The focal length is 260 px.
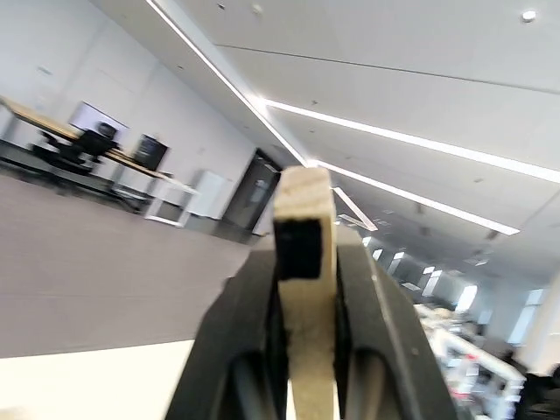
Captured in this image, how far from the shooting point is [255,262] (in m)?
0.074

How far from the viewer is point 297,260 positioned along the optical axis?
0.061 metres

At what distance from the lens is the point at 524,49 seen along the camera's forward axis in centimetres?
153.3

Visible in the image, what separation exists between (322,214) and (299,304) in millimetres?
23

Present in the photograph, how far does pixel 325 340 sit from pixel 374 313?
19 millimetres

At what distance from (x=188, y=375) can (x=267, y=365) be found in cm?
1.6

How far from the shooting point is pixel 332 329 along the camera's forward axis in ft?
0.219

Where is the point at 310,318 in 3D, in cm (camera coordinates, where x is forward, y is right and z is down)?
(6.6, 0.6, 2.3)

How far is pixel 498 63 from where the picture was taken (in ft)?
5.551

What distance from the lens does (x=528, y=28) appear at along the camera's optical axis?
142.5 cm

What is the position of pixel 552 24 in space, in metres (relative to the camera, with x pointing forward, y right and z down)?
(1.334, 1.416, -1.061)

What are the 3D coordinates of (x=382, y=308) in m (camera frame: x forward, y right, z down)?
(0.057, 0.021, 0.018)

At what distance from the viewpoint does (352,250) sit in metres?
0.073

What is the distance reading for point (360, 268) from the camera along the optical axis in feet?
0.221

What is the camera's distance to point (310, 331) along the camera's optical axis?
67 millimetres
